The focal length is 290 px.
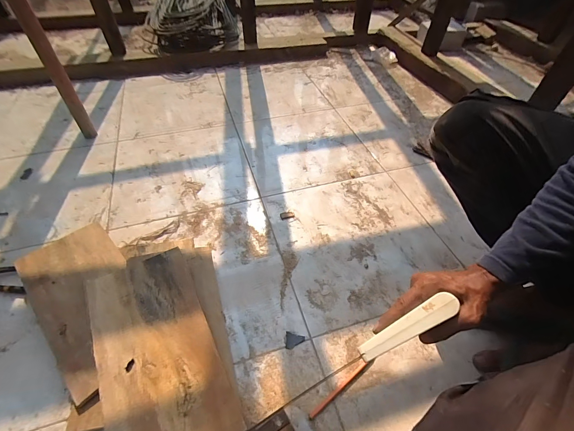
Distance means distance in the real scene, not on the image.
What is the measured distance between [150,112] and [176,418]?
1.038 m

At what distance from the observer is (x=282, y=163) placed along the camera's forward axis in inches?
35.65

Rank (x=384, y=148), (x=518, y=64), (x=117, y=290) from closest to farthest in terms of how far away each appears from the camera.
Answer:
(x=117, y=290) → (x=384, y=148) → (x=518, y=64)

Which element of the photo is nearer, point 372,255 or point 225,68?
point 372,255

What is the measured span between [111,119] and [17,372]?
85.3cm

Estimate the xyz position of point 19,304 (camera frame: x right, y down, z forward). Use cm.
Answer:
(-55.3, 18.3, 59.3)

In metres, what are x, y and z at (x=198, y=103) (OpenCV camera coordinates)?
(-0.358, -0.450, 1.155)

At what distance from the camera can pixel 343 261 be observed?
26.55 inches

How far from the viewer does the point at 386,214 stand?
77.2 cm

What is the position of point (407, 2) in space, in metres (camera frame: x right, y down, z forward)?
(0.959, -1.690, 2.278)

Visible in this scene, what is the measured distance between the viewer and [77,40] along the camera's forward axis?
1632mm

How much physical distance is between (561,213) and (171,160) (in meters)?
0.920

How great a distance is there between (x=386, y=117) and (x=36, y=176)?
117.8 cm

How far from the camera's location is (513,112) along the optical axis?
0.434m

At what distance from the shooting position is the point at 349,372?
0.515 meters

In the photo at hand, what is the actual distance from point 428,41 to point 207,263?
138.6 cm

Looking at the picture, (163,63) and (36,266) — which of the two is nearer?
(36,266)

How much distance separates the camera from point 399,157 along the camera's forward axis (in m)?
0.943

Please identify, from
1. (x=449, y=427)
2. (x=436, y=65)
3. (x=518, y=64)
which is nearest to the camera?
(x=449, y=427)

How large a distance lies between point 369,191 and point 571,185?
0.506 meters

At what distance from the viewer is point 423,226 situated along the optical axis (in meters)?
0.751

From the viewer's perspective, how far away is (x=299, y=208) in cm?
77.6

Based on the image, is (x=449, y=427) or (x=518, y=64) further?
(x=518, y=64)
